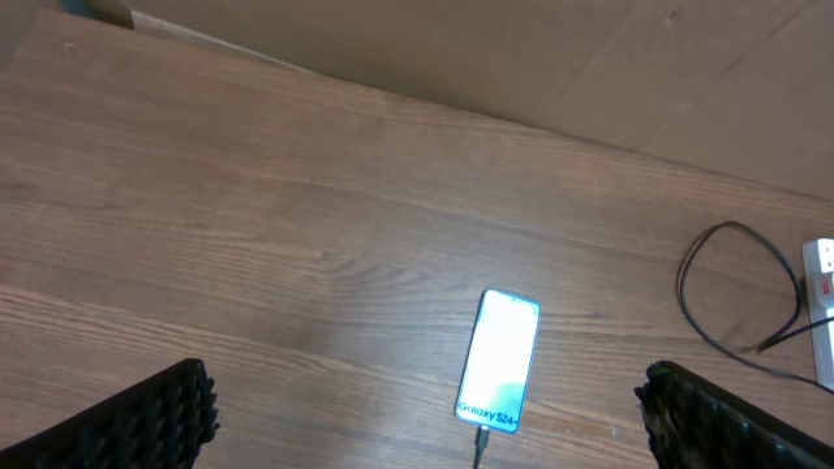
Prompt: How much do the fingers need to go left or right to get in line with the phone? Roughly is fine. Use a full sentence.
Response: For the fingers to line up with the phone, the hand should shift 10 cm right.

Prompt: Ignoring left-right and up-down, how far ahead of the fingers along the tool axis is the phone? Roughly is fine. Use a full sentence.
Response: Projected onto the approach axis, the distance from the fingertips to the phone comes to 32 cm.

